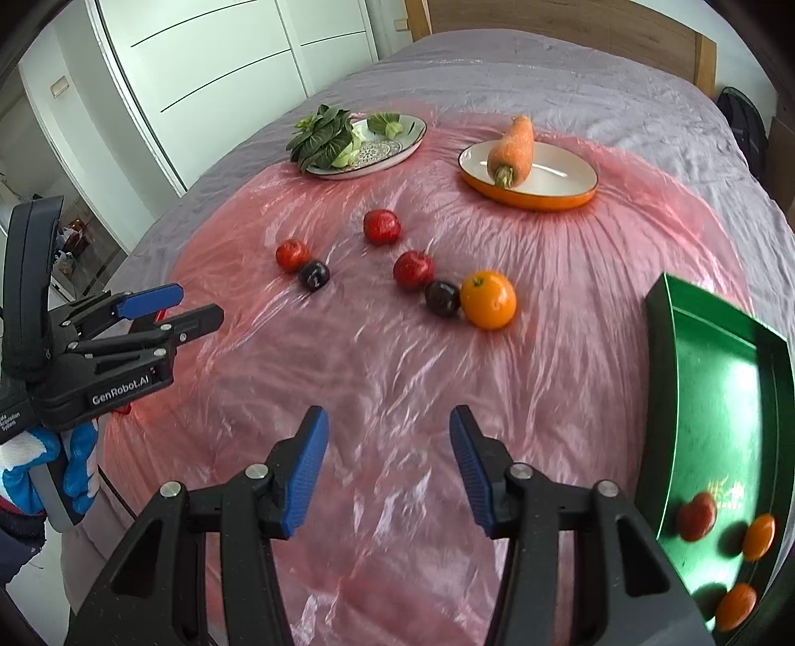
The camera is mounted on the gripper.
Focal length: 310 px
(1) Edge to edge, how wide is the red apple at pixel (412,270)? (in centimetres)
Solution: 3.2 cm or so.
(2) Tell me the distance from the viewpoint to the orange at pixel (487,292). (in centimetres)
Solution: The camera is 19.4 cm from the orange at pixel (487,292).
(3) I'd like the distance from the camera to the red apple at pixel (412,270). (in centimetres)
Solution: That's 23.1 cm.
